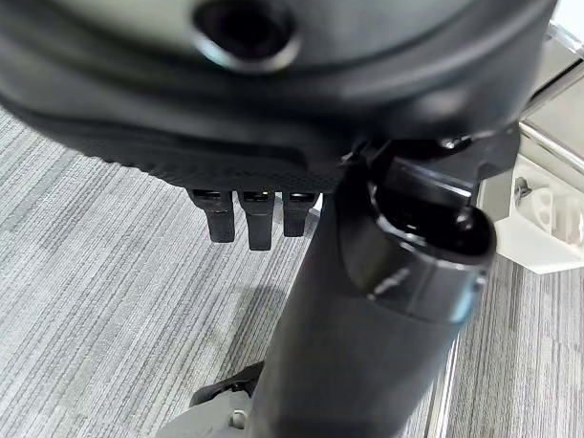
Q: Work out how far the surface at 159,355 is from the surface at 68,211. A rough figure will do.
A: Approximately 13 in
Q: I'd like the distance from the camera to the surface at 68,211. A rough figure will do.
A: Approximately 24 in
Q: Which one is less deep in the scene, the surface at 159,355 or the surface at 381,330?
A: The surface at 381,330
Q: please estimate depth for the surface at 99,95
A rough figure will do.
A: Approximately 2 in
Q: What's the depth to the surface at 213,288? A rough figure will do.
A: Approximately 24 in
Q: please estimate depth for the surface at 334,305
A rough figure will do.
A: Approximately 3 in
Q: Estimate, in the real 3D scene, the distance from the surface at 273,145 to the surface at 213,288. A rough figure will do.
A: Approximately 23 in
